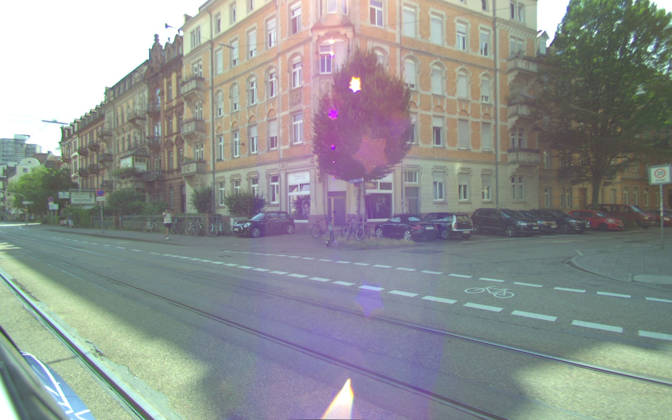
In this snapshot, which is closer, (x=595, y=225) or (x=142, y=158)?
(x=595, y=225)

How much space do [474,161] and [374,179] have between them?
46.0 ft

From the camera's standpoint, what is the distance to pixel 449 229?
60.4ft

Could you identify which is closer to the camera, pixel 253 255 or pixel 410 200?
pixel 253 255

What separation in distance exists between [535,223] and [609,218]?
33.0 feet

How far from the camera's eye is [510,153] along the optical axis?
29084 mm

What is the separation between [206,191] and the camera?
1244 inches

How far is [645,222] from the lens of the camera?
26.8 metres

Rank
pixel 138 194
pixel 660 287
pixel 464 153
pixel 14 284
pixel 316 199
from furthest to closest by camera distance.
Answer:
pixel 138 194 → pixel 464 153 → pixel 316 199 → pixel 14 284 → pixel 660 287

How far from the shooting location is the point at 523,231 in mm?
20034

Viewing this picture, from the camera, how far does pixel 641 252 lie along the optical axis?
11963 millimetres

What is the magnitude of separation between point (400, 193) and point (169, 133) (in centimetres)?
2760

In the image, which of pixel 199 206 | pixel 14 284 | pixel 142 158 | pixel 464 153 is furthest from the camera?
pixel 142 158

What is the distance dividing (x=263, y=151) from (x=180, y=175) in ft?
37.9

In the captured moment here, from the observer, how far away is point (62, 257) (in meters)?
12.4

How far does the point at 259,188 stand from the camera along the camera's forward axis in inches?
1074

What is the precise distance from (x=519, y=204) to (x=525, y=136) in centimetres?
582

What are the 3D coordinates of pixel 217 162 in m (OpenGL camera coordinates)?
(-10.23, 4.10, -31.59)

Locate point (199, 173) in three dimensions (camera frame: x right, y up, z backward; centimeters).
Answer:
(-1205, 313, -3204)

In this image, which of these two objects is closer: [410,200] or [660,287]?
[660,287]

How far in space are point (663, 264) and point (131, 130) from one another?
51.1 metres

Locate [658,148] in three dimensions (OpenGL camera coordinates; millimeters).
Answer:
(25594, 4572, -27299)

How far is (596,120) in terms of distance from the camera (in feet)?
78.7
